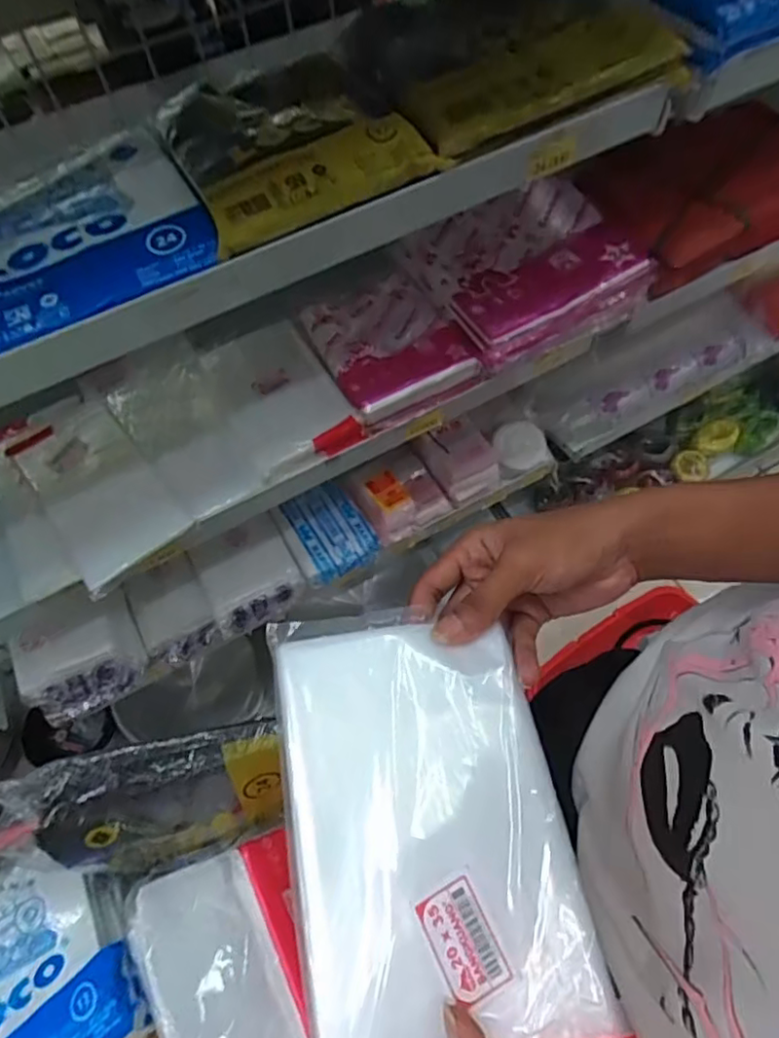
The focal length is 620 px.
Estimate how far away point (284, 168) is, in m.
0.507
